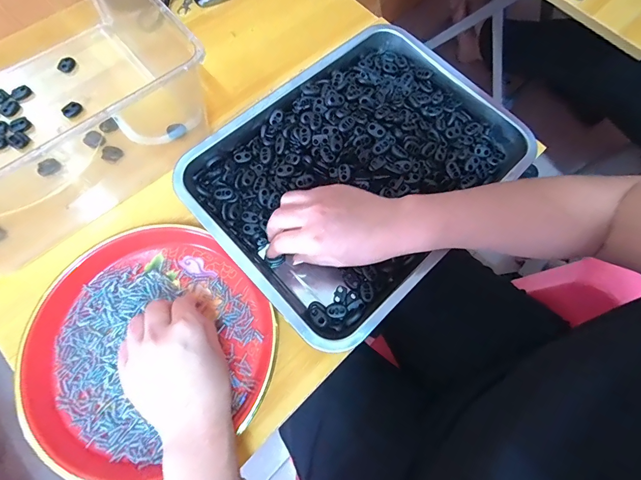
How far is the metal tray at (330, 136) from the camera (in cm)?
40.3
